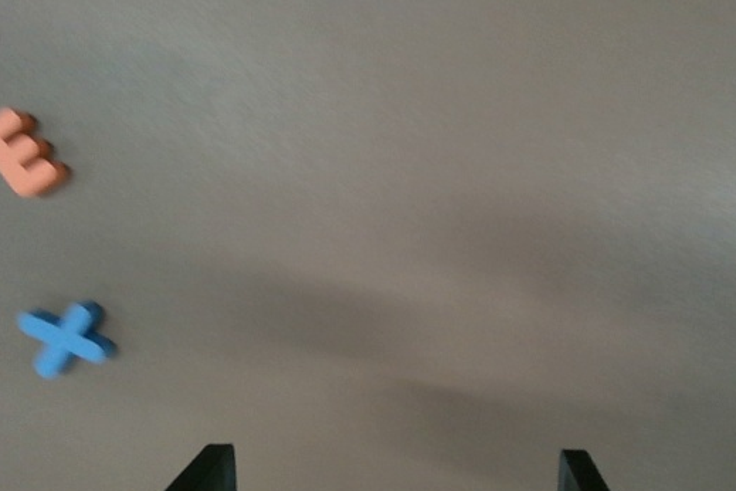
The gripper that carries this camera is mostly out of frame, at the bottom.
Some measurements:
From the fingertips, how far forward (along the gripper axis) is the blue plus? I need it in cm. Just the number.
7.0

What left/right and up/down correction puts the blue plus dead ahead of the jaws? I need it in cm. Just the number. Use signs: + is right and down.
(-14.4, -2.6)

